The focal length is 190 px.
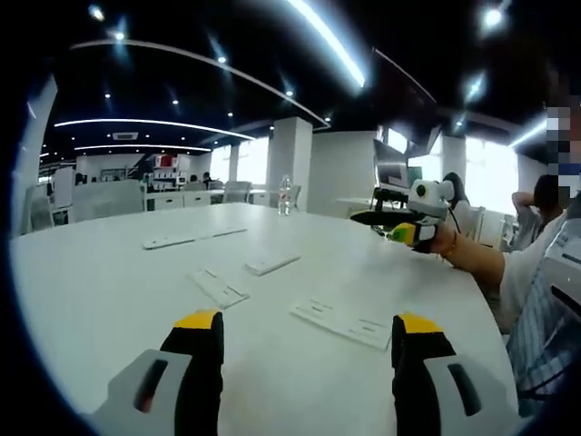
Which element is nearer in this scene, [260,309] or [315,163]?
[260,309]

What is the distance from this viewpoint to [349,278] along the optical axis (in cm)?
28.9

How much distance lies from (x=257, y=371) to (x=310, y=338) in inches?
2.42

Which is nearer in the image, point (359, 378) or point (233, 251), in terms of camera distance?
point (359, 378)

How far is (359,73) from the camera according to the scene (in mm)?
2005

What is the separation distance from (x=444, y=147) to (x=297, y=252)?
521.4 cm

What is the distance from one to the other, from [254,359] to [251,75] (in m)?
3.535

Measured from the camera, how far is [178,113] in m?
3.262

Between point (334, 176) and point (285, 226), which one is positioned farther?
point (334, 176)

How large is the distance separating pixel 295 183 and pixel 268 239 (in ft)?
13.090

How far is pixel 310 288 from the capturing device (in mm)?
253

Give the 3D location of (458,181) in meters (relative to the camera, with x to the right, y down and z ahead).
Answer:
(1.613, -0.454, 1.482)

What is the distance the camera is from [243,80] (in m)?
2.589

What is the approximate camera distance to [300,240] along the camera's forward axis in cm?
48.5

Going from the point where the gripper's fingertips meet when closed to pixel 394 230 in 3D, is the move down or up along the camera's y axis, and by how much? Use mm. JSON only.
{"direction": "up", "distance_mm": 43}

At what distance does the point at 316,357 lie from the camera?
13.3 cm

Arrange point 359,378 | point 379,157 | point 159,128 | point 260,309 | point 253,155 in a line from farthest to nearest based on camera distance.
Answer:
point 253,155
point 159,128
point 379,157
point 260,309
point 359,378

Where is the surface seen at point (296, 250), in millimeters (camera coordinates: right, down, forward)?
(-16, 54, 403)

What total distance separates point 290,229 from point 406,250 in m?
0.345

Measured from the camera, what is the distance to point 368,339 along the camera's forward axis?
0.155 metres

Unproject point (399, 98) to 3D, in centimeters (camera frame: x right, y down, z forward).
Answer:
(48.1, -63.4, 72.3)

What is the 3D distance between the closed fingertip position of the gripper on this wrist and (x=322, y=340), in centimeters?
6.7

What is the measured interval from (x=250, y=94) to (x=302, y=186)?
2.472 meters

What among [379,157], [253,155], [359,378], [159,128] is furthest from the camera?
[253,155]

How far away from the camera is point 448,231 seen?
0.307 m

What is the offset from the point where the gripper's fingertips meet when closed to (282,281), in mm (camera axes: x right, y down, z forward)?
(-28, 30, 142)

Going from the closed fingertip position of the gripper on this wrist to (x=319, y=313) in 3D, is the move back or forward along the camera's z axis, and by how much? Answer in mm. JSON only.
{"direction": "forward", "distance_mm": 72}
